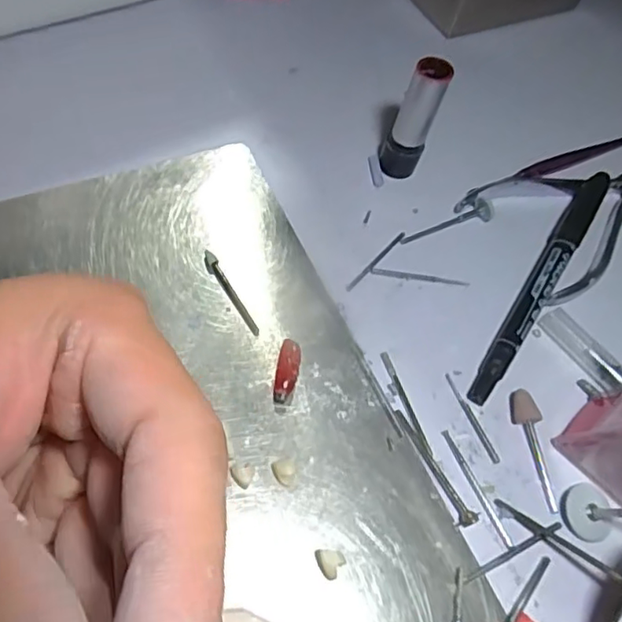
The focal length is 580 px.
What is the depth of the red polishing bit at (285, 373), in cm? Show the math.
Opposite edges: (292, 340), (281, 408)
True size across the line of sight ≈ 2.8 cm
Apparent size = √((292 - 281)² + (408 - 340)²) = 69 px
Distance from the camera = focal length · true size / apparent size = 580 · 2.8 / 69 = 23.5 cm
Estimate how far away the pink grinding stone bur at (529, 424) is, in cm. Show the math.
Opposite edges: (510, 395), (558, 511)
True size across the line of sight ≈ 4.8 cm
Apparent size = √((558 - 510)² + (511 - 395)²) = 126 px
Distance from the camera = focal length · true size / apparent size = 580 · 4.8 / 126 = 22.1 cm
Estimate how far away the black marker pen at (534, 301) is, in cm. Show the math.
Opposite edges: (603, 171), (472, 403)
True size across the line of sight ≈ 11.8 cm
Apparent size = √((603 - 472)² + (403 - 171)²) = 266 px
Distance from the camera = focal length · true size / apparent size = 580 · 11.8 / 266 = 25.7 cm
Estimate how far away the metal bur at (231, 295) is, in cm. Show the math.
Opposite edges: (204, 252), (254, 336)
True size across the line of sight ≈ 4.3 cm
Apparent size = √((254 - 204)² + (336 - 252)²) = 98 px
Distance from the camera = focal length · true size / apparent size = 580 · 4.3 / 98 = 25.4 cm
